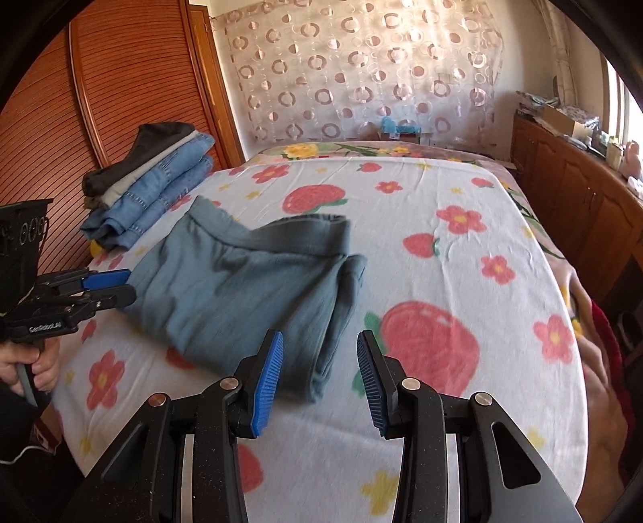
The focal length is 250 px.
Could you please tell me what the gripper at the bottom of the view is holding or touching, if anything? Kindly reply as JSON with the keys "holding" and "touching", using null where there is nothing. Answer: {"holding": null, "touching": null}
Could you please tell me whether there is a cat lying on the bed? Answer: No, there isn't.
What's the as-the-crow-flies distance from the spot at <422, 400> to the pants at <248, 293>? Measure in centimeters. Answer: roughly 15.4 cm
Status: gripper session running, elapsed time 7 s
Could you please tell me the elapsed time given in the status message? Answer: 7 s
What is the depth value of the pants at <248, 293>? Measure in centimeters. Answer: roughly 19.1 cm
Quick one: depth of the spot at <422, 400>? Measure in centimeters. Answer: roughly 6.7 cm
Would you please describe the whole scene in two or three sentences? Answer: A bed covered with a white sheet printed with red strawberries and flowers has a blue-grey garment lying on it, with a stack of folded clothes near the left edge. A patterned sheer curtain hangs at the back, with a wooden cabinet on the right and wood-toned slatted panels on the left. Black gripper jaws with blue tips reach in from the bottom, and a hand holds another black gripper device at the left.
